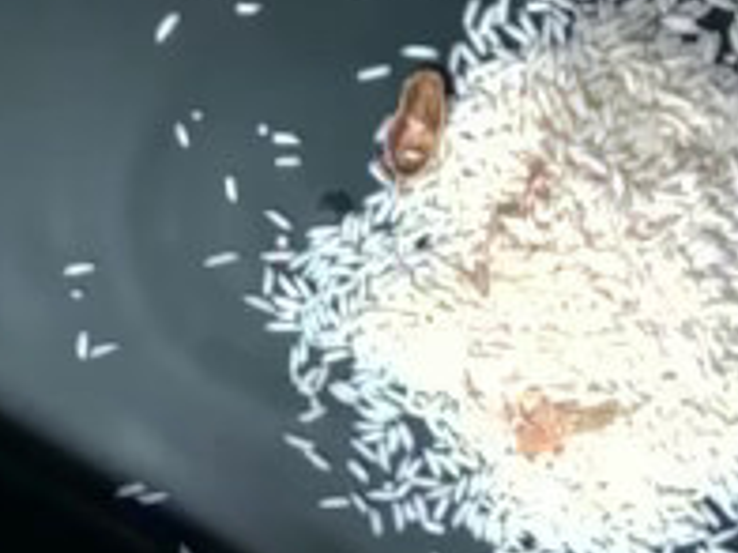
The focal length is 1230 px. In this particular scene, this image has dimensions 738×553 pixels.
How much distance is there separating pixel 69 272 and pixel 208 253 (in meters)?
0.029

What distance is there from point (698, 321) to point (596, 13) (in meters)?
0.063

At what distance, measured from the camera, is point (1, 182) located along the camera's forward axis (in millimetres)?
251

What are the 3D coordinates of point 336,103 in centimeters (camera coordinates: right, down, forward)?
(-0.6, -3.4, 24.2)

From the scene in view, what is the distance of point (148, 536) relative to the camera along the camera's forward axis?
0.265 meters

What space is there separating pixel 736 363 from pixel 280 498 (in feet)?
0.322

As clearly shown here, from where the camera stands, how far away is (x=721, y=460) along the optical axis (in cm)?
25.0

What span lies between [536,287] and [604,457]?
0.039m

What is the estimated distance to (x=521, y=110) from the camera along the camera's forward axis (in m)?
0.236

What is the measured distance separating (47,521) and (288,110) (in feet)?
0.331

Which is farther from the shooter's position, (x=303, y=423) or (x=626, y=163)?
(x=303, y=423)

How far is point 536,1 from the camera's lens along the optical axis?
235 mm

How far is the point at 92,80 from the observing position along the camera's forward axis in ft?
0.802

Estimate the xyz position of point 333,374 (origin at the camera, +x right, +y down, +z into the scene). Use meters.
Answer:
(-0.007, 0.020, 0.254)

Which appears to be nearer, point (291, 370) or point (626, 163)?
point (626, 163)

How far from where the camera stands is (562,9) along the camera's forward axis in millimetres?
235

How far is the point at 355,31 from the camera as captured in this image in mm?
238

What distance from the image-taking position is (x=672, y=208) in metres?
0.233

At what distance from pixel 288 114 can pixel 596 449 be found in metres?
0.092

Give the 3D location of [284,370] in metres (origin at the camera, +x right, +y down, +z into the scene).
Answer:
(-0.017, 0.019, 0.255)
